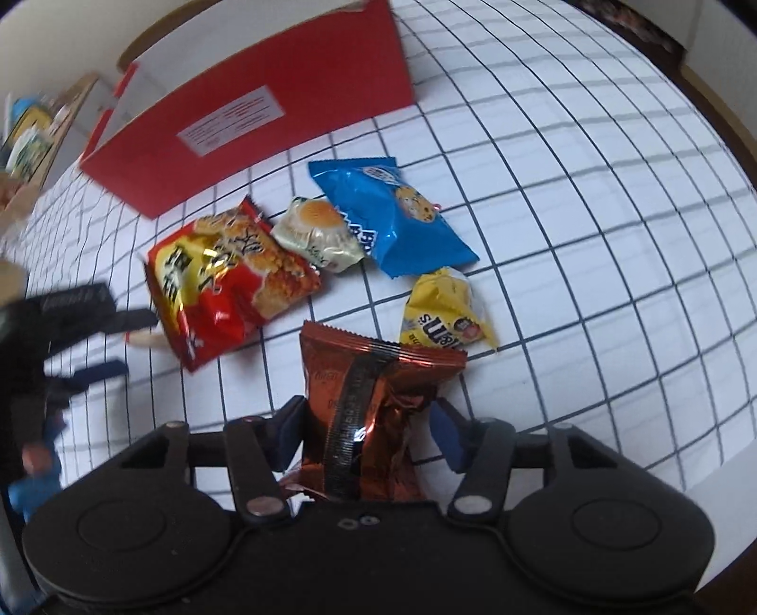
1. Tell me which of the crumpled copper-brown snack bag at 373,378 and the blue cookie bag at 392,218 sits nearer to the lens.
crumpled copper-brown snack bag
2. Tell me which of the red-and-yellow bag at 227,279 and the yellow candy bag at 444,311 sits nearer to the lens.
yellow candy bag
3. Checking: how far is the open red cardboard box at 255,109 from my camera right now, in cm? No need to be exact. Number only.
22
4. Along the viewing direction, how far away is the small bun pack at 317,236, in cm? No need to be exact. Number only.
20
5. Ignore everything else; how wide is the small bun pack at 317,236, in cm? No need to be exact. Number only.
3
